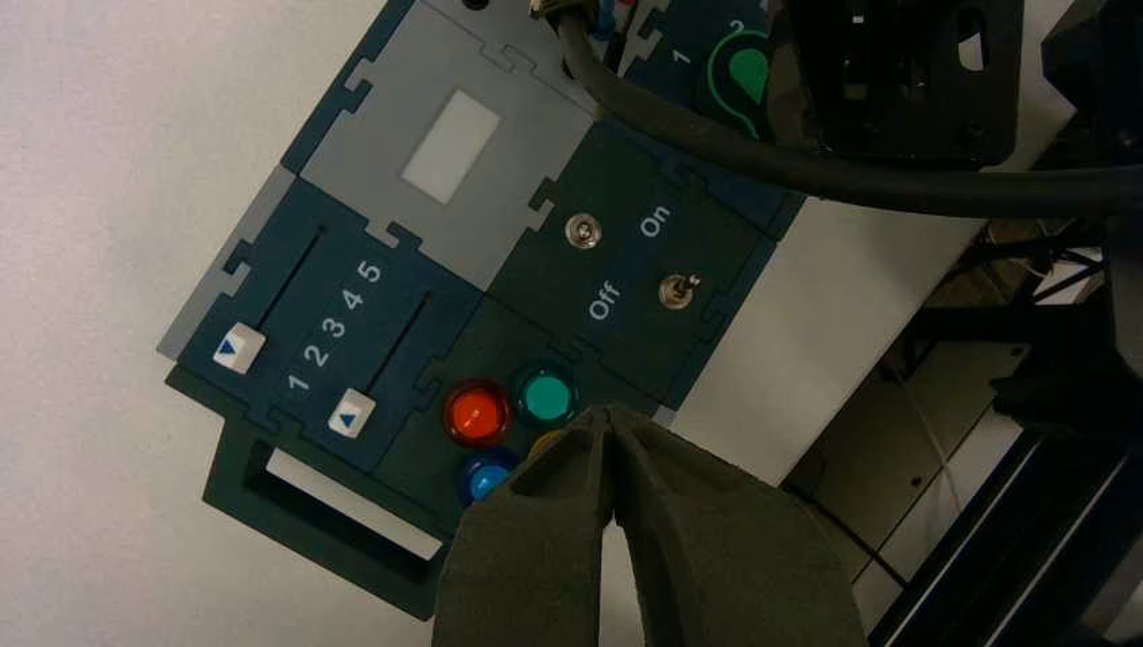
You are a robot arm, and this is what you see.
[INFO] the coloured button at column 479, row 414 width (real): 1.2 in
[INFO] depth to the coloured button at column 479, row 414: 10.4 in
